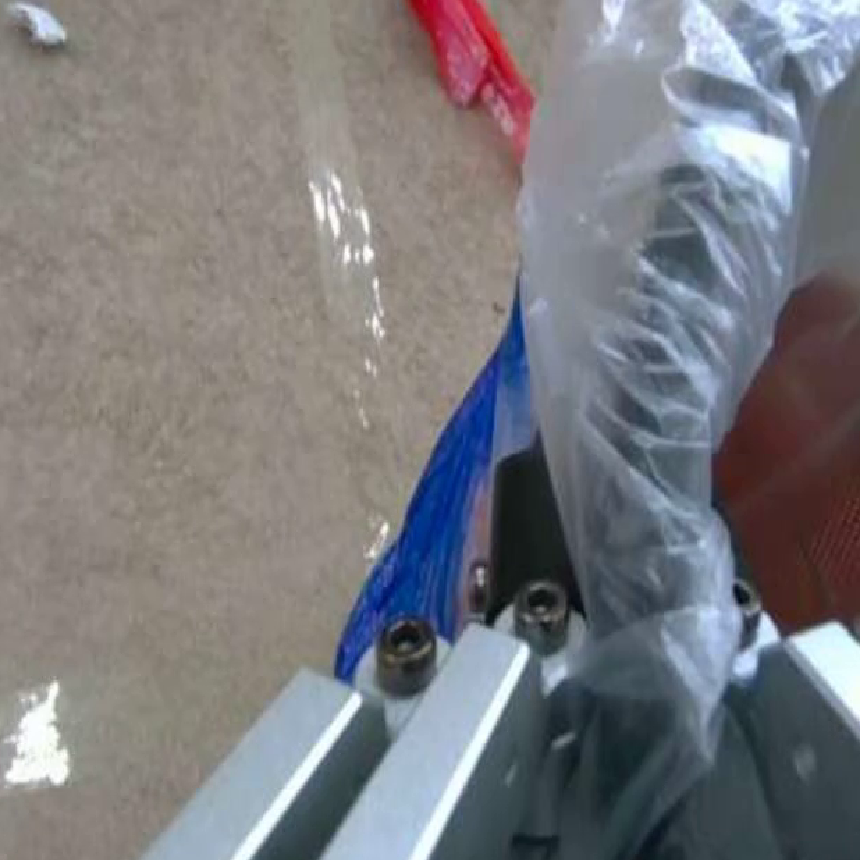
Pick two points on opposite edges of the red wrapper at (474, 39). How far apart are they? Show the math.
Physical size ≈ 5.9 cm
Edges: (436, 60), (496, 29)
Size in pixels = √((496 − 436)² + (60 − 29)²) = 68 px
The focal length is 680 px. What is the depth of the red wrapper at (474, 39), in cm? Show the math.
Depth = focal length × physical size / size in pixels = 680 × 5.9 / 68 = 59.0 cm
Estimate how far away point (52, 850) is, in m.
0.346
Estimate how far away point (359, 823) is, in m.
0.065
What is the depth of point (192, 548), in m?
0.419
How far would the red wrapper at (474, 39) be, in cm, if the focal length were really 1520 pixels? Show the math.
Depth = focal length × physical size / size in pixels = 1520 × 5.9 / 68 = 131.9 cm
